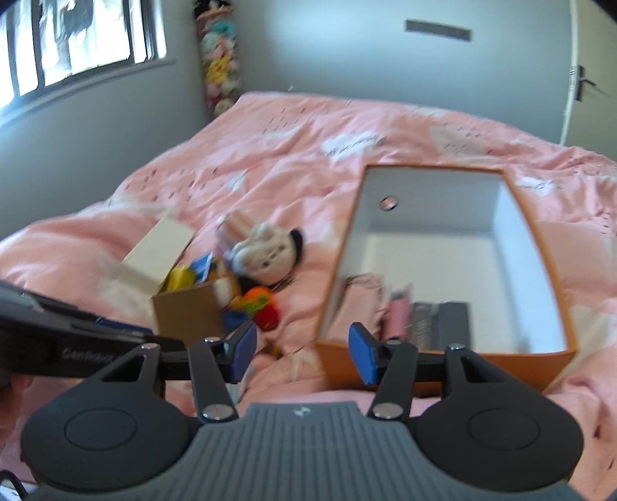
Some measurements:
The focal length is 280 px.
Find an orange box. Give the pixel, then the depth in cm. (548, 270), 20.6 cm
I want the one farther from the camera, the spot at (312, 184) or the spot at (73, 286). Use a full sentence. For the spot at (312, 184) versus the spot at (73, 286), the deeper object is the spot at (312, 184).
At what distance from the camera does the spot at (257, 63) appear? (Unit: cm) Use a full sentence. The range from the camera to the spot at (257, 63) is 175.4 cm.
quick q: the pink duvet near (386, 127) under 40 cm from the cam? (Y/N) N
